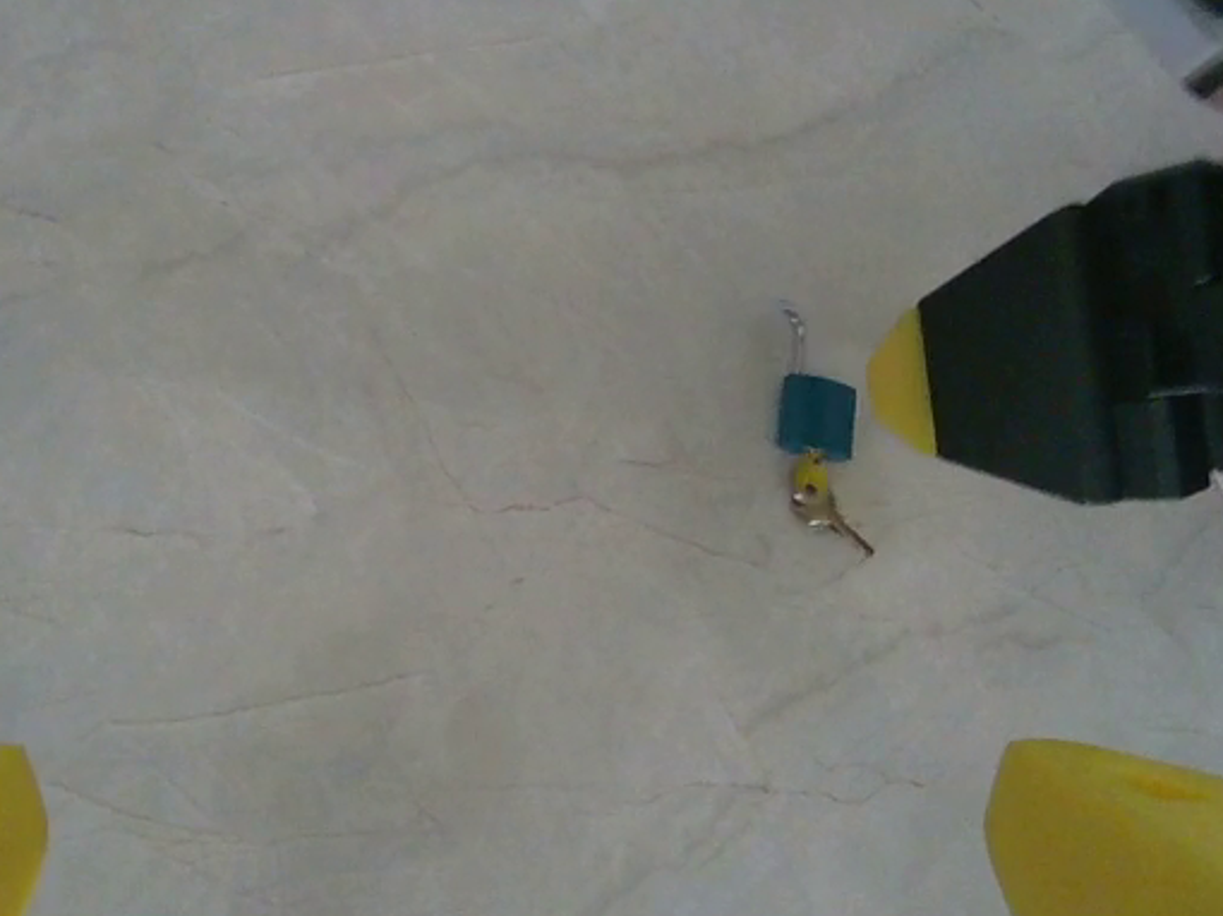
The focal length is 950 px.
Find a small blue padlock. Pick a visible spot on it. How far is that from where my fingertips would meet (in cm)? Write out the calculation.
Where the fingertips would meet: pixel (514, 793), depth ≈ 9.3 cm
Small blue padlock: pixel (816, 408), depth ≈ 30.4 cm
Forward = object depth − fingertip depth = 30.4 − 9.3 = 21.1 cm
Right of the fingertips ≈ 9.9 cm
Down from the fingertips ≈ -4.4 cm
Total distance = √(forward² + right² + down²) = √(21.1² + 9.9² + (-4.4)²) = 23.7 cm
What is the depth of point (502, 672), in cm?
27.9
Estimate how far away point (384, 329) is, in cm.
29.8
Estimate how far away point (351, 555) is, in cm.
28.0
